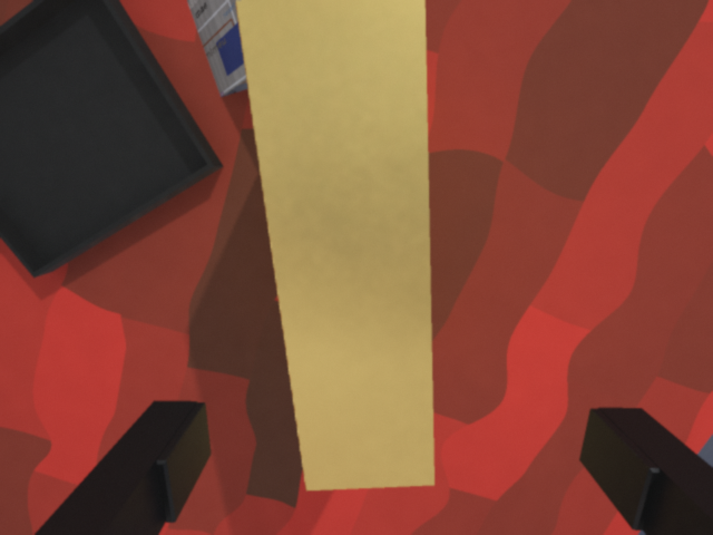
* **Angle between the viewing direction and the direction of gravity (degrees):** 16
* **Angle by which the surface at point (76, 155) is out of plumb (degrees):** 90
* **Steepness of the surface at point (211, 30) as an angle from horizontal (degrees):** 38
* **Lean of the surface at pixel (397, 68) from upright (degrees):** 90
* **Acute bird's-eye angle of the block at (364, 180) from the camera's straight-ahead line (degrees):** 8
